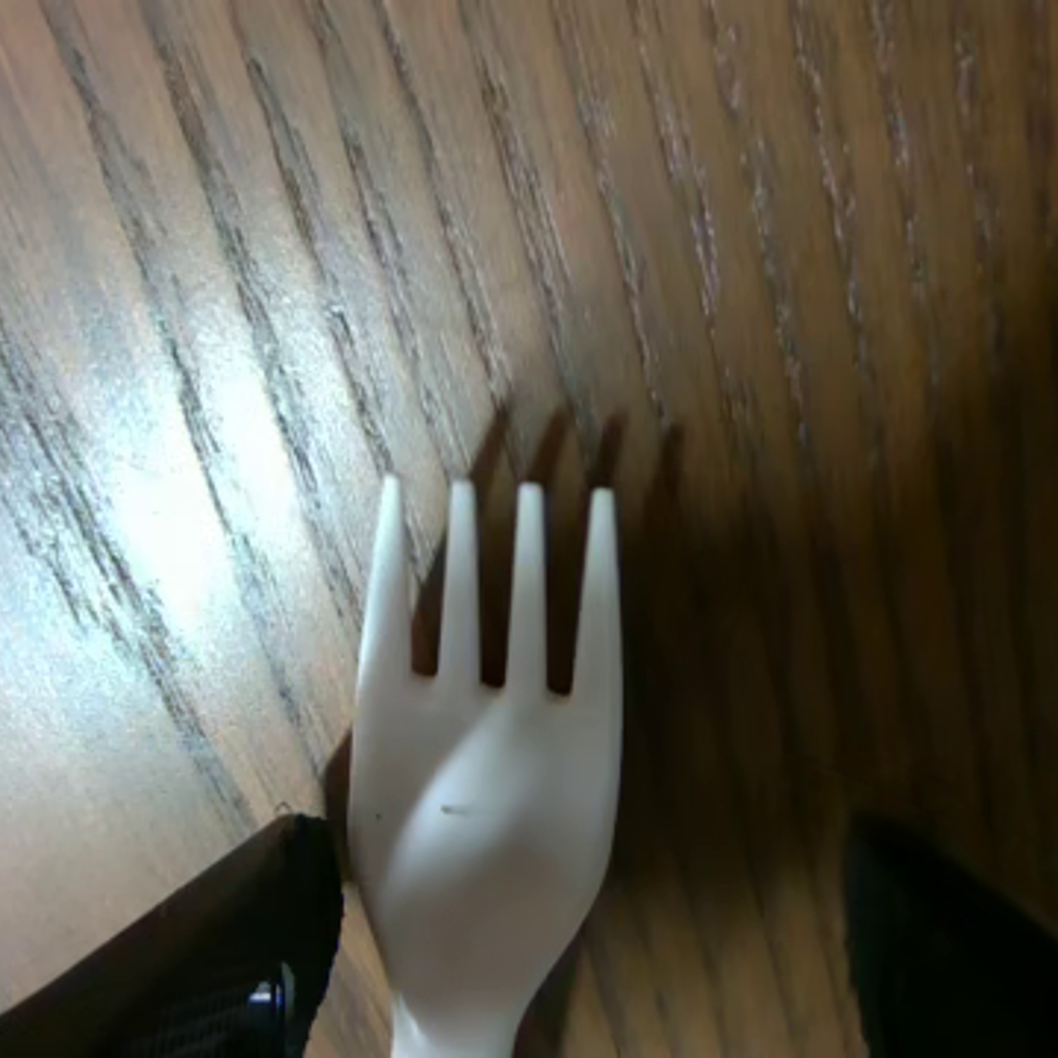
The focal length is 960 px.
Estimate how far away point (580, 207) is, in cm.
7.3
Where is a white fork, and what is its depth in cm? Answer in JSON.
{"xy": [489, 762], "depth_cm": 8.5}
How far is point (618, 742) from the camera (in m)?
0.08
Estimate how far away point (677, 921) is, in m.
0.10
